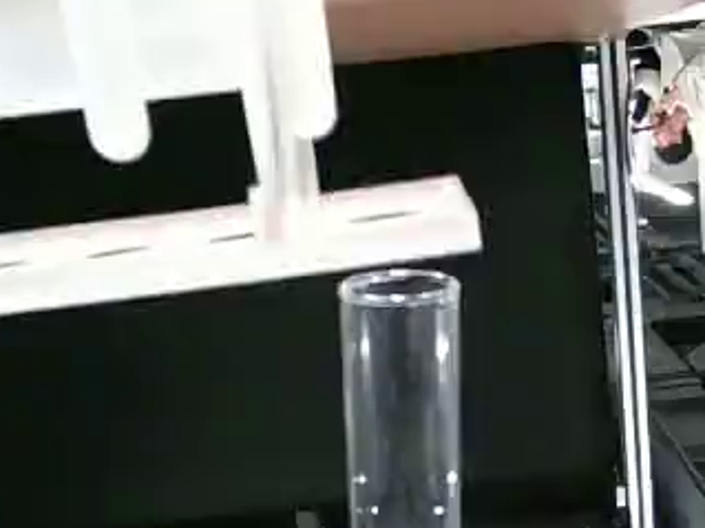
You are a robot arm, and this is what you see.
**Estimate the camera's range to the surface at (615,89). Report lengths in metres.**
1.31 meters.

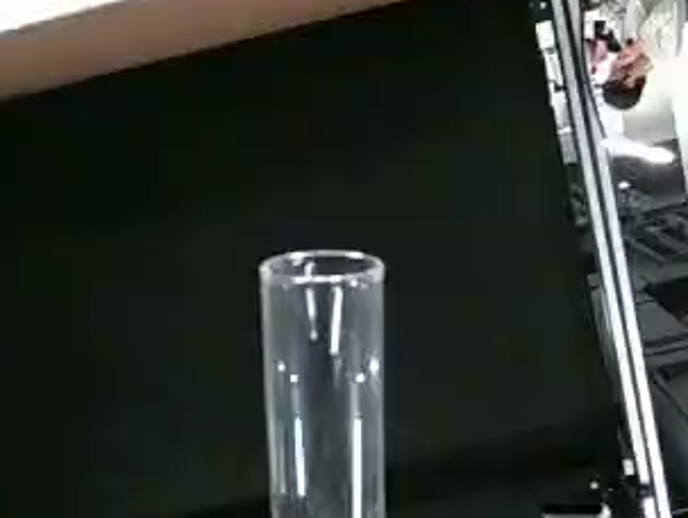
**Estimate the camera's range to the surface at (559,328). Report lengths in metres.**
1.42 meters.

